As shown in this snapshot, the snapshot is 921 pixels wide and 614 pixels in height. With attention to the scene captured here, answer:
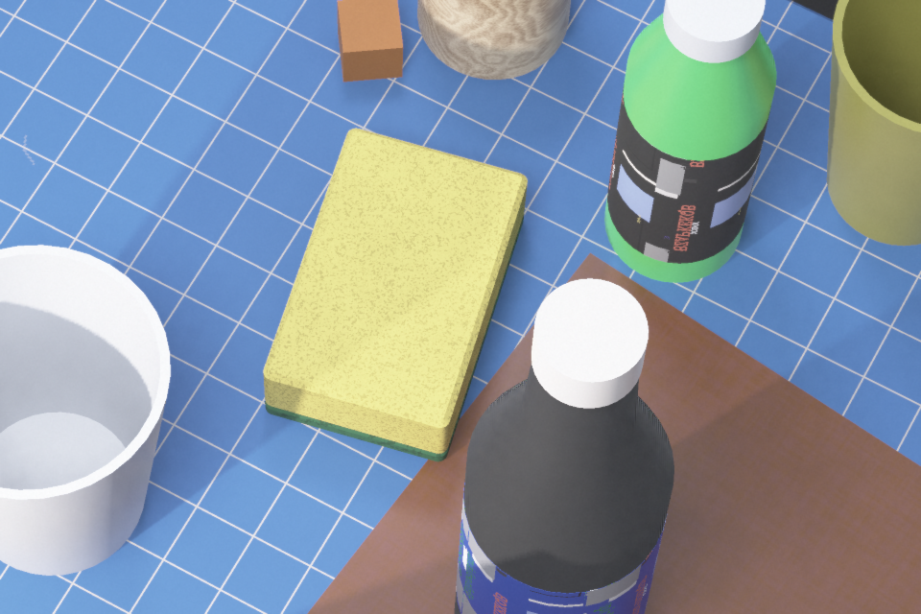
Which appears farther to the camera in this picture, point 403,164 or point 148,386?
point 403,164

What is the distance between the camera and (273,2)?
3.936 ft

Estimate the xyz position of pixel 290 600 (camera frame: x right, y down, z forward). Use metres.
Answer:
(-0.055, 0.095, 1.104)

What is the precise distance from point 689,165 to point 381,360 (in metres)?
0.120

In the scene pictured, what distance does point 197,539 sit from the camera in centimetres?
111.2

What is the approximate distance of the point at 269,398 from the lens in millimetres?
1119

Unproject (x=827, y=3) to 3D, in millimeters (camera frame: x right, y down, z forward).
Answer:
(192, -159, 1776)

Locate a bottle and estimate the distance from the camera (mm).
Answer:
(689, 138), 1065 mm

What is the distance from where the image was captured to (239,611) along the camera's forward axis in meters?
1.102

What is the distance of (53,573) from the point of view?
3.616 feet

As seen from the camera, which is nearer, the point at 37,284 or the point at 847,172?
the point at 37,284

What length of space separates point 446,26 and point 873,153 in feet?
0.523

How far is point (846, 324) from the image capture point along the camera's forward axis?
3.781ft

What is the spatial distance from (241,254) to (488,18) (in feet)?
0.381

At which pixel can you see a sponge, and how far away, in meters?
(395, 295), 1.117 meters

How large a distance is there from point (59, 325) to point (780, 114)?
272 mm

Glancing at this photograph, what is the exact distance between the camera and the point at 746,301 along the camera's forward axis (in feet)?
3.789

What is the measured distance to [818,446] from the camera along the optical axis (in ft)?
3.715
